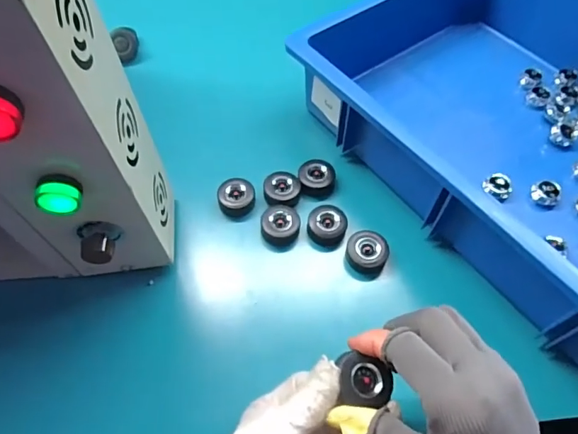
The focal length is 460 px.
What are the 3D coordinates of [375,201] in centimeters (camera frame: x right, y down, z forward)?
(8.9, -1.7, 48.4)

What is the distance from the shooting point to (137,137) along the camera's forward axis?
338 mm

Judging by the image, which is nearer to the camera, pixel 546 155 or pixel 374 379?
pixel 374 379

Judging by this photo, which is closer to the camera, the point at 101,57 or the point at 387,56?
the point at 101,57

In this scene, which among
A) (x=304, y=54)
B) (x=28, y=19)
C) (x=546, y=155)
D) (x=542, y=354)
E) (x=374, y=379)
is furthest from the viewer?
(x=546, y=155)

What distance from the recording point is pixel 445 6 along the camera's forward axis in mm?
571

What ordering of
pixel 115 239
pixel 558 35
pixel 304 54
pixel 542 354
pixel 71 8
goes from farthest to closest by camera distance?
pixel 558 35, pixel 304 54, pixel 542 354, pixel 115 239, pixel 71 8

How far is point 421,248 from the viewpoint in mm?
455

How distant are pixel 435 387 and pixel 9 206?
295 mm

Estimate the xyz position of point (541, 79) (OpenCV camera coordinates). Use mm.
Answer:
(281, -154, 536)

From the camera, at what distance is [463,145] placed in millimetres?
497

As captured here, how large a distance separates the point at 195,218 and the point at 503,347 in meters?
0.305

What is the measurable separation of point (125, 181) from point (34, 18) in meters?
0.126

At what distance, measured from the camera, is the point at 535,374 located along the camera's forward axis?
404 mm

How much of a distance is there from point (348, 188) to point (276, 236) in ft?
0.355

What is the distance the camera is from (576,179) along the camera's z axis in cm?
47.2

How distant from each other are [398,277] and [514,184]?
0.505ft

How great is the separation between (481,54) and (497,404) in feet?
1.523

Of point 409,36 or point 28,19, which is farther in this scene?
point 409,36

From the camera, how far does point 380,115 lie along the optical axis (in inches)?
15.97

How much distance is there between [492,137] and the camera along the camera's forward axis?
50.6 cm

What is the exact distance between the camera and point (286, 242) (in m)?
0.437

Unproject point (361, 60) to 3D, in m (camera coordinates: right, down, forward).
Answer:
(0.090, -0.197, 0.585)
